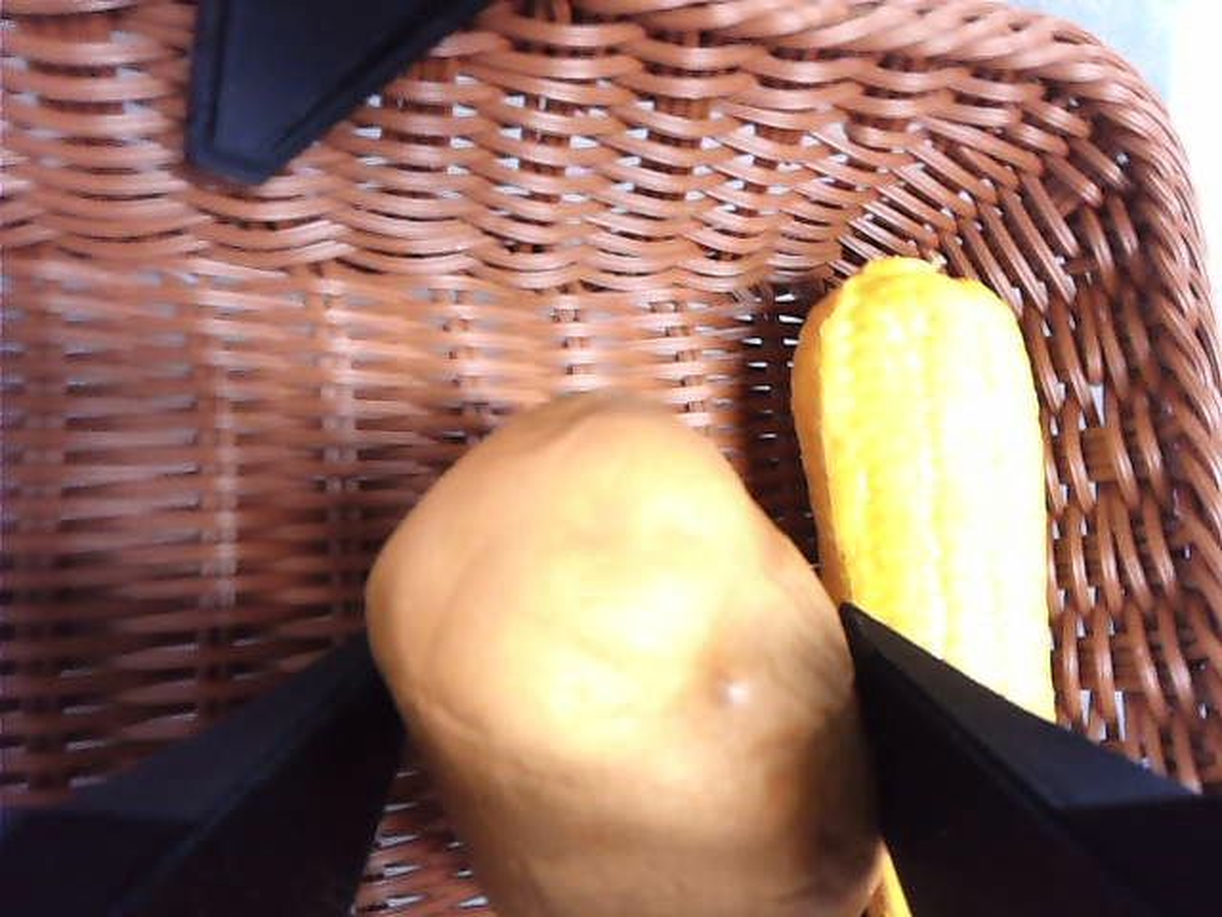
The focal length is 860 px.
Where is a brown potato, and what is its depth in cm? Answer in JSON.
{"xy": [621, 669], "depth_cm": 8.9}
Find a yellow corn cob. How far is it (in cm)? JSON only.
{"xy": [936, 480], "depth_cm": 17.0}
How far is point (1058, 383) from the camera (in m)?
0.199
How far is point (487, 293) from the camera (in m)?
0.179
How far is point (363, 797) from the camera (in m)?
0.109
